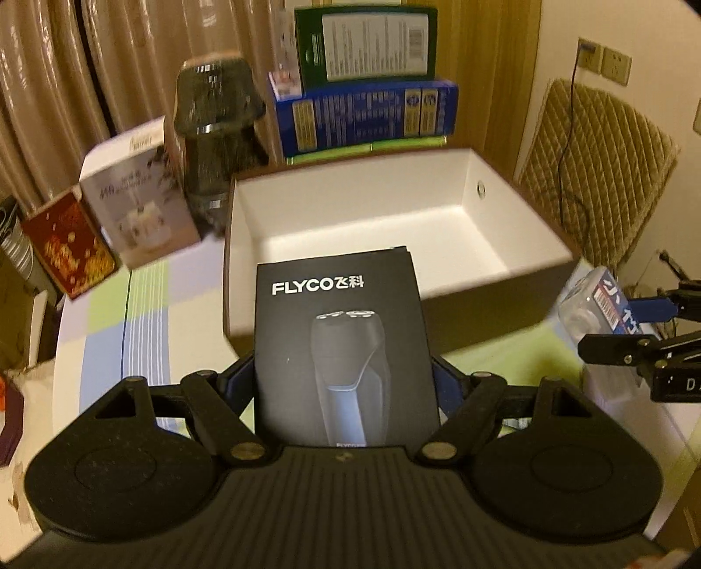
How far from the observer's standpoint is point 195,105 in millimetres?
321

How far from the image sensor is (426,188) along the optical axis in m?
0.460

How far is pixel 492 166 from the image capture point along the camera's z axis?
38.9 cm

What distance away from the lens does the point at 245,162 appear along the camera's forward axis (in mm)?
409

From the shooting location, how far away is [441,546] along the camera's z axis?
0.117 ft

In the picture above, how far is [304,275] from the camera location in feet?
0.493

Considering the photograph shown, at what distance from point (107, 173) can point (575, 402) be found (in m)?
0.480

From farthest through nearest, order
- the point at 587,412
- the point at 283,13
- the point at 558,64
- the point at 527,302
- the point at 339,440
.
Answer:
the point at 558,64 → the point at 283,13 → the point at 527,302 → the point at 339,440 → the point at 587,412

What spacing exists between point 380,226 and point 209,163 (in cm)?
25.8

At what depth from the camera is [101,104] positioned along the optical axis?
0.889m

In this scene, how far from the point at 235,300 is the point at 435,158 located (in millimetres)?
329

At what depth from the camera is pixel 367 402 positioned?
121mm

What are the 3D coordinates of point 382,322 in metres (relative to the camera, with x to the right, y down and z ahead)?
(0.016, 0.019, 0.137)

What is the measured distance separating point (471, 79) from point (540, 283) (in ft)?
2.127

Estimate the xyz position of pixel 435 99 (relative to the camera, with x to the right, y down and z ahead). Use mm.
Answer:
(137, -269, 424)

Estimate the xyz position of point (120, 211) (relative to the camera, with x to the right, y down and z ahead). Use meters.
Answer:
(-0.308, -0.093, 0.367)

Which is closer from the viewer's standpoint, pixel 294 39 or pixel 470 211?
pixel 294 39

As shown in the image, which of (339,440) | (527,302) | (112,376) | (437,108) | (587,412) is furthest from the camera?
(437,108)

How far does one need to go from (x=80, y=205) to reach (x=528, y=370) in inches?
23.63

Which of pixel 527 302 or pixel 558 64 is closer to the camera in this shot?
pixel 527 302

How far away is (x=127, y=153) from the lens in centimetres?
33.1

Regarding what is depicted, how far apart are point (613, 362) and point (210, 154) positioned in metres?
0.458
